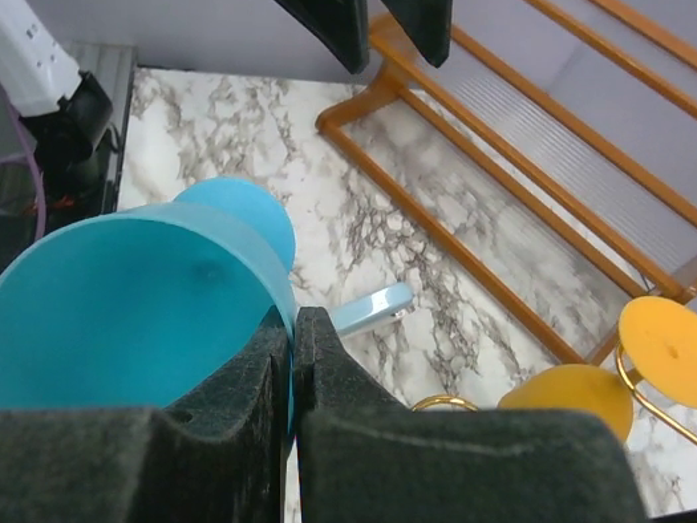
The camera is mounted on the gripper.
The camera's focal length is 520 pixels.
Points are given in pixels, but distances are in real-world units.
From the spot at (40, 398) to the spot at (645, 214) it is 69 cm.
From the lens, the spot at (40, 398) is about 14 cm away.
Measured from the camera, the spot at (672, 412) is 65 cm away.
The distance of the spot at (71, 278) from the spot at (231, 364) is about 7 cm.
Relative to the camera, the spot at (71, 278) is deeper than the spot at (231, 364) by 4 cm.
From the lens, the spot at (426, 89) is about 65 cm away.
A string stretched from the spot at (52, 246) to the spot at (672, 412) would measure 73 cm.
